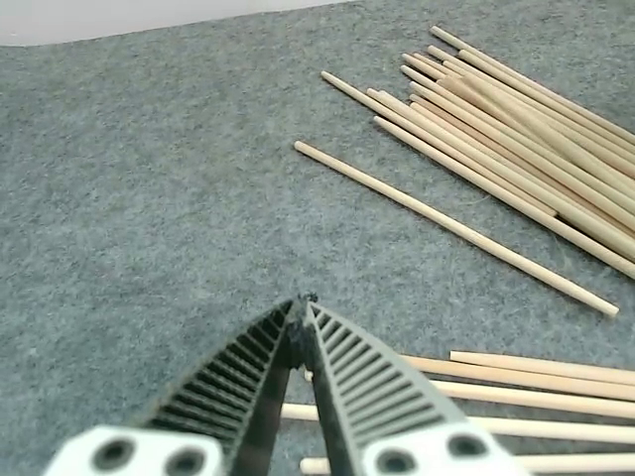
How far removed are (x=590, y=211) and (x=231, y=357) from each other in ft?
0.646

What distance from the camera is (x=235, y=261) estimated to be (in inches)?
9.58

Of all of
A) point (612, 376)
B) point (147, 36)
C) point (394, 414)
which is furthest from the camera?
point (147, 36)

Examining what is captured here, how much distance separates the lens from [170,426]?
3.21 inches

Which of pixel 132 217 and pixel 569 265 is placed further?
pixel 132 217

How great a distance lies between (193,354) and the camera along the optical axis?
21.3cm

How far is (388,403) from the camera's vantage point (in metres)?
0.087

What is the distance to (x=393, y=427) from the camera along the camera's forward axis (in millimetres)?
81

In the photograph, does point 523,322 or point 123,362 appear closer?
point 523,322

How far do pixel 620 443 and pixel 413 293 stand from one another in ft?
0.315

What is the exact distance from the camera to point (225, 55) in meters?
0.381

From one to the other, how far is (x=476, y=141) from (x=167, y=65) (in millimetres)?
270

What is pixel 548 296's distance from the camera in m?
0.202

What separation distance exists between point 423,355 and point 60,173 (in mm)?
278

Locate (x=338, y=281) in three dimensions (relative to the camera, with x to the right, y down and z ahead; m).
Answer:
(0.011, 0.022, 0.225)

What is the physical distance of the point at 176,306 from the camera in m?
0.232

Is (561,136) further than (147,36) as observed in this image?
No

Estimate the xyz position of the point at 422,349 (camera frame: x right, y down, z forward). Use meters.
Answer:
(0.046, 0.049, 0.196)

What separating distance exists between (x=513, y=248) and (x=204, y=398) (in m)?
0.178

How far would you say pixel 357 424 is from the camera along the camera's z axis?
0.083 meters

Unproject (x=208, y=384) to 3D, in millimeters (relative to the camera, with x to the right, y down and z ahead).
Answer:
(-23, 31, 95)

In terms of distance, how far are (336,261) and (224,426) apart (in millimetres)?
153

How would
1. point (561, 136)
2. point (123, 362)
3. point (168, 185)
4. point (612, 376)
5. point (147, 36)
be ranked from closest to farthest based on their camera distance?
point (612, 376) → point (123, 362) → point (561, 136) → point (168, 185) → point (147, 36)
